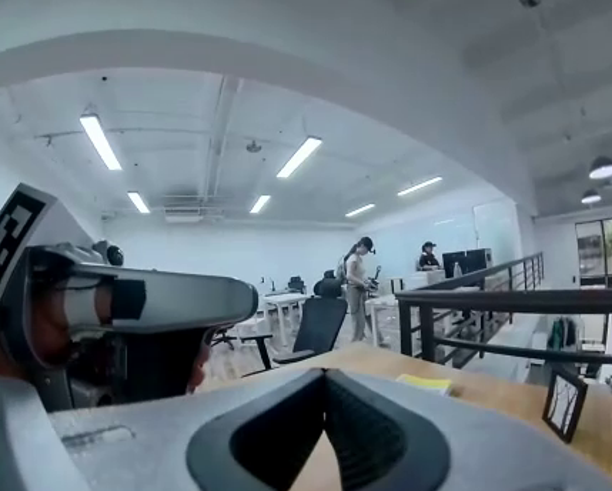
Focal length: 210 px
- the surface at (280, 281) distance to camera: 20.2ft.
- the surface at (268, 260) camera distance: 20.1ft.
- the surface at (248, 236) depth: 19.7ft.
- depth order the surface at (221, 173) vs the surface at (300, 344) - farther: The surface at (221, 173).
